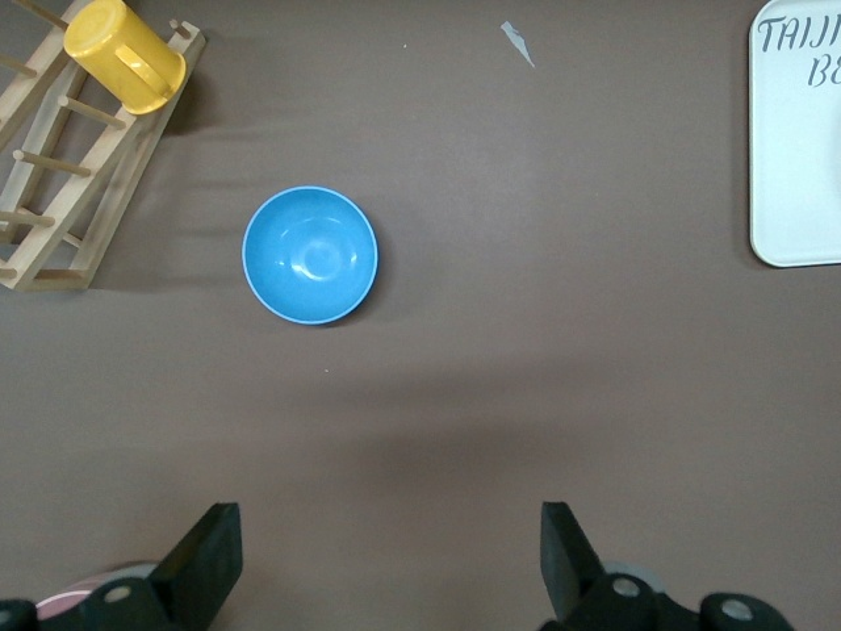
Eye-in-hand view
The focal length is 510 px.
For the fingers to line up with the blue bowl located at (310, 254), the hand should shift 11.2 centimeters to the left.
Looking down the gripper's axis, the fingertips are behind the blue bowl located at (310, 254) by 38.9 centimeters.
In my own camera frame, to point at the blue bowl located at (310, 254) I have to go up.
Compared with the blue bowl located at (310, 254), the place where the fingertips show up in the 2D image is lower.
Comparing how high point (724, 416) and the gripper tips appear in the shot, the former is higher.
